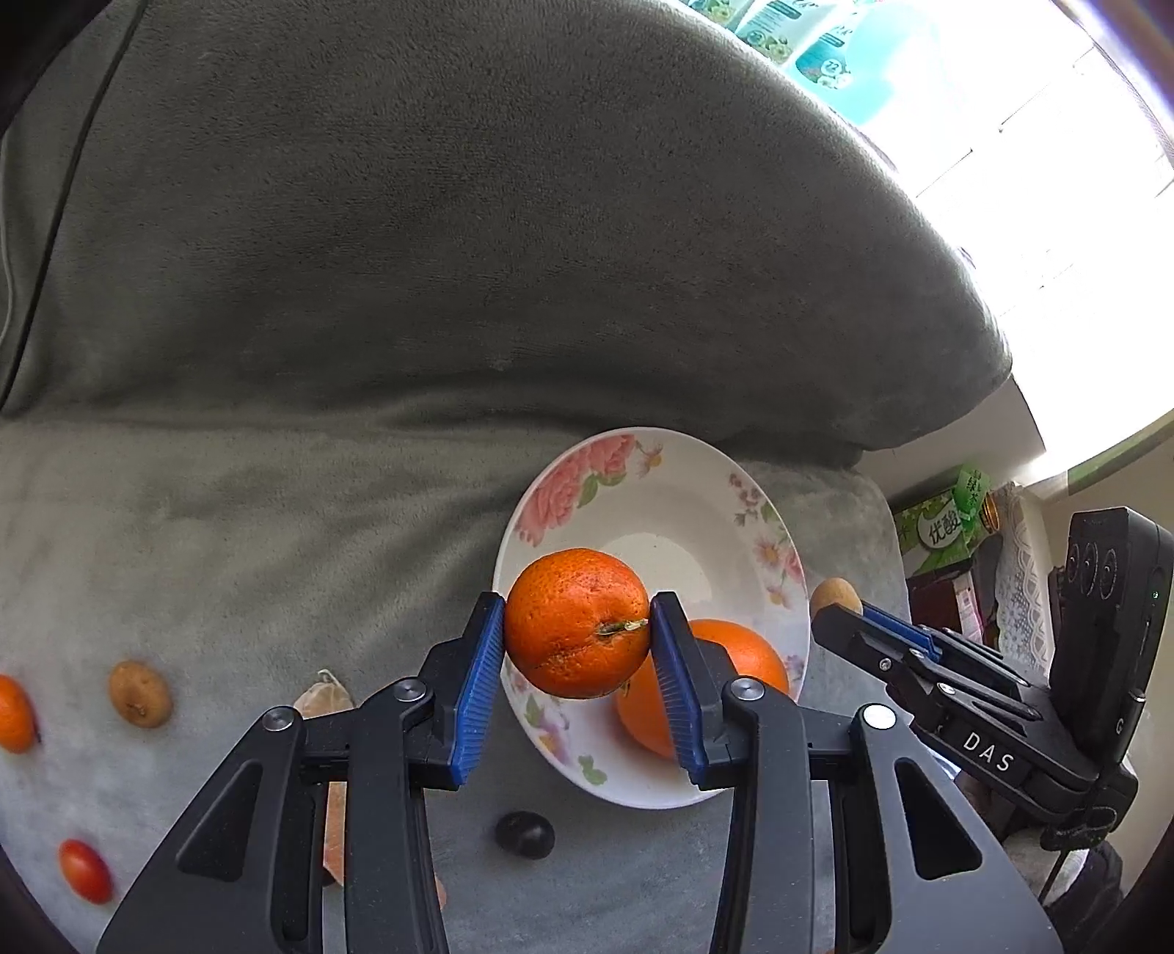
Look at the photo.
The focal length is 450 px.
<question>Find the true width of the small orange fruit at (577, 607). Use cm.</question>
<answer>3.4 centimetres</answer>
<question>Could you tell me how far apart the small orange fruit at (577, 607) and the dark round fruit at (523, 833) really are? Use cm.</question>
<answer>11.9 centimetres</answer>
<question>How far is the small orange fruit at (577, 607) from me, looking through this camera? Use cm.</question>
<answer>10.0 centimetres</answer>
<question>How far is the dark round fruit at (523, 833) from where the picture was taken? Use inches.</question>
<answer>5.5 inches</answer>
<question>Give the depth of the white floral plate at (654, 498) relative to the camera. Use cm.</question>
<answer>22.9 centimetres</answer>
